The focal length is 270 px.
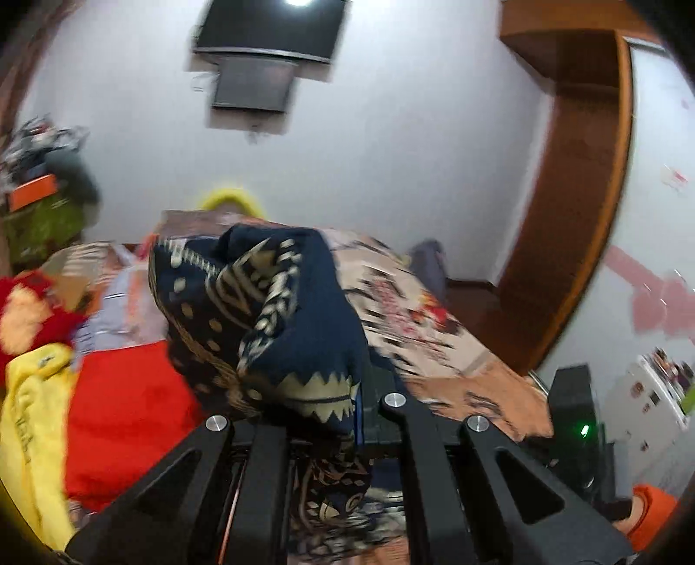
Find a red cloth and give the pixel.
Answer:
[126, 417]

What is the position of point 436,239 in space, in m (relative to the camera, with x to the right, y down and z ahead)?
(0.603, -0.275, 1.744)

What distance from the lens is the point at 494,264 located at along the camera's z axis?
6.756ft

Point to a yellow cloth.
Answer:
(31,413)

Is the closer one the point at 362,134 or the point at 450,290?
the point at 362,134

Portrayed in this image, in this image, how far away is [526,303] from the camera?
1711 millimetres

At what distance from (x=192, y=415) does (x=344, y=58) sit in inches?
59.62

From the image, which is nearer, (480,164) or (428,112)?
(428,112)

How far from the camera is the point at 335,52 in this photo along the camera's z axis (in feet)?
3.155

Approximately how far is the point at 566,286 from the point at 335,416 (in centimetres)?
197.9

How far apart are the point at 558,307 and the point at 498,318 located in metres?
0.483

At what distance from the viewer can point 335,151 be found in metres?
1.281

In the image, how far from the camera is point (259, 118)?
1086 mm

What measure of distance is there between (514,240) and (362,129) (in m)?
1.497

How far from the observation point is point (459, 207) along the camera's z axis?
1666 millimetres

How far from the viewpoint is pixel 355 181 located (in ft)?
4.588

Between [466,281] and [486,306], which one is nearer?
[486,306]

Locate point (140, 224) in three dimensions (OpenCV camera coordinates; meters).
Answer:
(-1.166, -0.310, 1.132)

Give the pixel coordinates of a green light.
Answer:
(585, 431)

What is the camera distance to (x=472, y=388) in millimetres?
406
